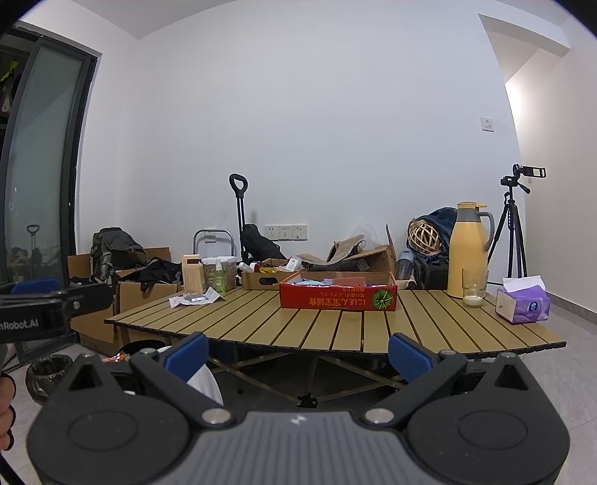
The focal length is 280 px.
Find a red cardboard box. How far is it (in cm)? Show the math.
Pixel: (380, 297)
Edge pixels: (279, 289), (396, 292)
Apparent size = sqrt((396 - 279)^2 + (292 - 289)^2) = 117 px
Physical size ≈ 32.4 cm
Depth = focal length * physical size / apparent size = 280 * 32.4 / 117 = 77.5 cm
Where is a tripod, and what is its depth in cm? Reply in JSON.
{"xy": [510, 211], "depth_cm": 105.1}
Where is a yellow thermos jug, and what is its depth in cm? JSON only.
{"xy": [469, 243], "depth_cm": 75.1}
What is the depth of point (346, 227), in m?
1.544
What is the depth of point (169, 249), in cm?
180.6
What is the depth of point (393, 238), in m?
1.489
